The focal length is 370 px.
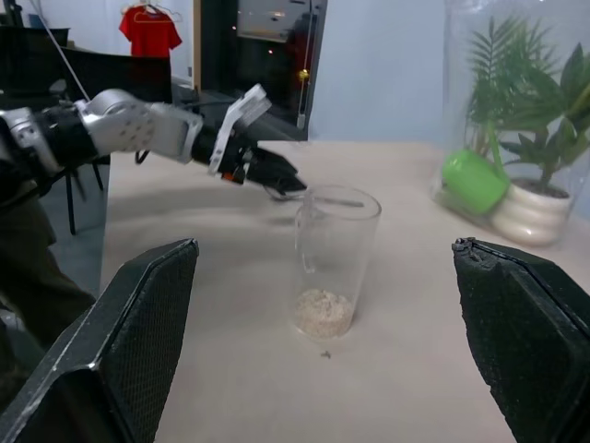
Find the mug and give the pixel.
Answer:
(336,254)

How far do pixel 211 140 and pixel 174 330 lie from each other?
15.13 inches

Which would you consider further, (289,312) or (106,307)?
(289,312)

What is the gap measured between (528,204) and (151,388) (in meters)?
0.56

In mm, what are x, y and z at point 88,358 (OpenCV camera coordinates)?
(-31, 21, 56)

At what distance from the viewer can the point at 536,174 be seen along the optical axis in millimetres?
479

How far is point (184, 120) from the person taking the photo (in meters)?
0.43

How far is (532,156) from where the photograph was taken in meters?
0.47

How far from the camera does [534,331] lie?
6.6cm

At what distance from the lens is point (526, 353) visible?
6.8 centimetres

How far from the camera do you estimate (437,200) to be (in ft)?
1.95

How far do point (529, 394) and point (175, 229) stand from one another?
419 millimetres

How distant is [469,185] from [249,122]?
319 mm

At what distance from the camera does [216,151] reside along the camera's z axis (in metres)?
0.43

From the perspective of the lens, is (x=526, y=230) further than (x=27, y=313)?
No

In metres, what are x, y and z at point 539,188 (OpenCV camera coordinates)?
(0.336, -0.044, 0.486)

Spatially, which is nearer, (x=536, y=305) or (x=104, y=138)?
(x=536, y=305)

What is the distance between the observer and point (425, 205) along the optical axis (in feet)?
1.95
